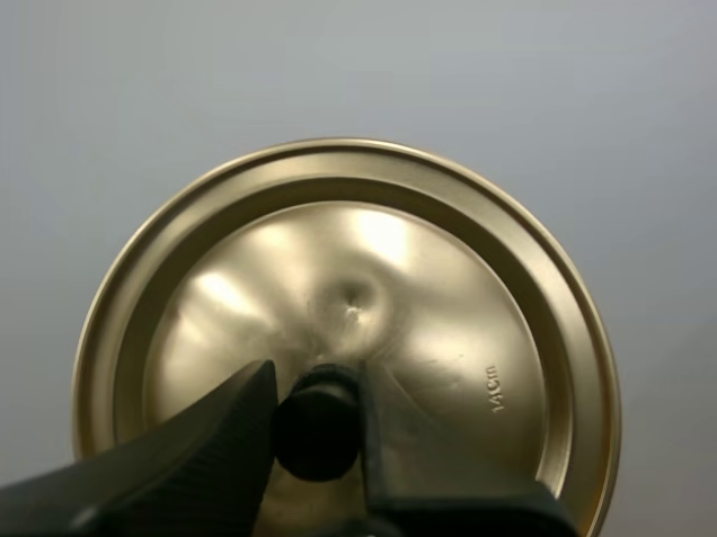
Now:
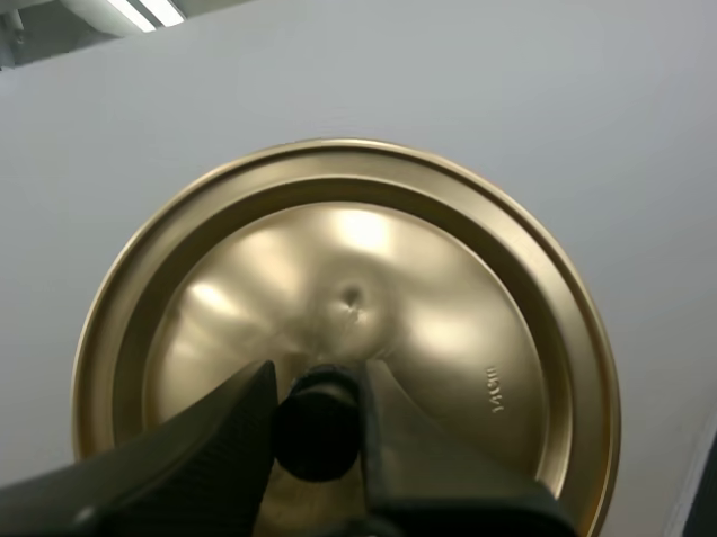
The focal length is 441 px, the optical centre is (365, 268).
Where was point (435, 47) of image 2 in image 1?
out of view
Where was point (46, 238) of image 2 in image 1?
out of view
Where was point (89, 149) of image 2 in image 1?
out of view
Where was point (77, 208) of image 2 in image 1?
out of view
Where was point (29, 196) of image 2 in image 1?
out of view
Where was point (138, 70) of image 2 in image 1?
out of view
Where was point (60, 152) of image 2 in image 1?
out of view
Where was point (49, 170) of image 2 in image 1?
out of view
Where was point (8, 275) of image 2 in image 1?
out of view
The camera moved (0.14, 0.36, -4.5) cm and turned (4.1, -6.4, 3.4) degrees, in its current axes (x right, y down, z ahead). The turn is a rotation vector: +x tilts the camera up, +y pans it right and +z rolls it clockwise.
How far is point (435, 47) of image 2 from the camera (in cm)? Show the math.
Same point in image 1: out of view, so can't triangulate
Estimated depth ≈ 34.7 cm
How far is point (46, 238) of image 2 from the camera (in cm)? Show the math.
Same point in image 1: out of view, so can't triangulate
Estimated depth ≈ 36.8 cm
